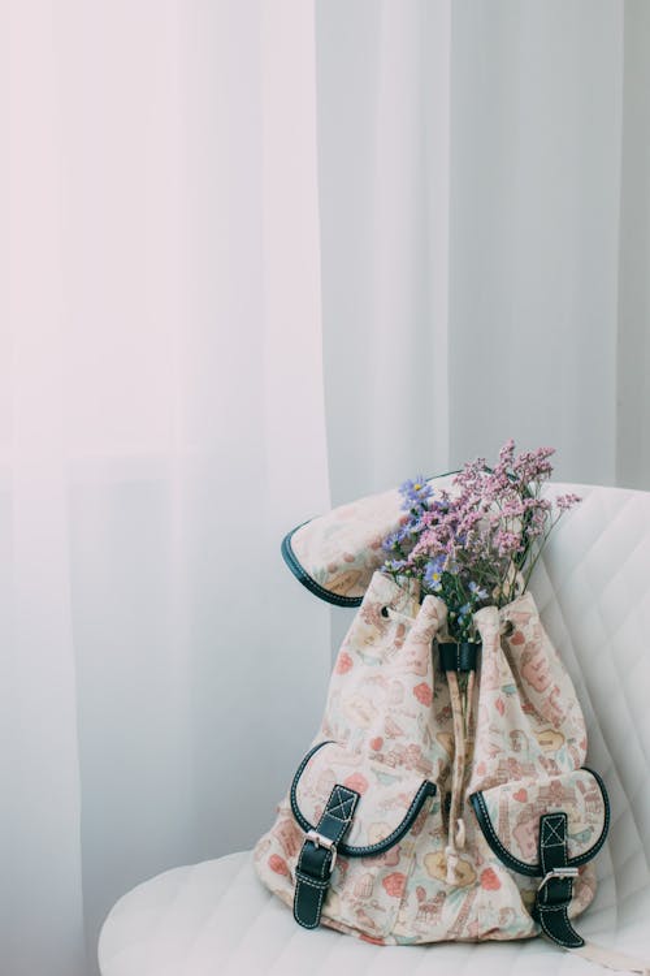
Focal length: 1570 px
### does the camera sit more than 350 centimetres from the black leather buckle strap at 321,855
(yes/no)
no

### does the camera sit more than 300 centimetres from the drawstring cord at 458,767
(yes/no)
no

### does the camera sit more than 300 centimetres from the backpack front pocket at 365,833
(yes/no)
no

### does the camera sit more than 300 centimetres from point 92,181
(yes/no)
no

### does the camera sit more than 100 centimetres from point 319,565
(yes/no)
yes

### does the camera sit more than 100 centimetres from point 642,612
(yes/no)
yes

### Distance of the drawstring cord at 458,767 relative to the black leather buckle strap at 321,855? A rough figure will do. Write numbers in words.
fifteen centimetres

